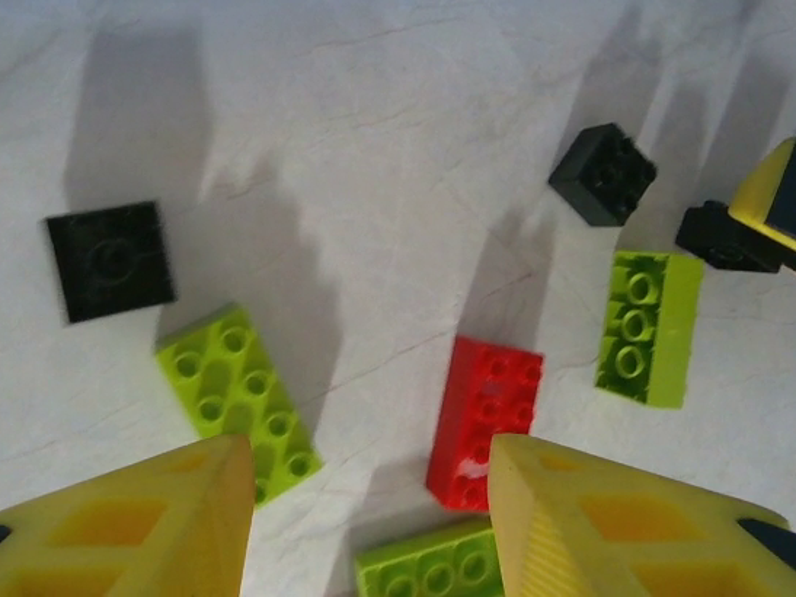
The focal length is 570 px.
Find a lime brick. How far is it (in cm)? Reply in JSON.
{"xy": [239, 398], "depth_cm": 18.6}
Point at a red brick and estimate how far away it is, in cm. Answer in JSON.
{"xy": [486, 420], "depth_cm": 21.4}
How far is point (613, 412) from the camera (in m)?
0.263
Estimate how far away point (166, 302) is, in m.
0.173
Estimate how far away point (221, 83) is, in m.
0.199
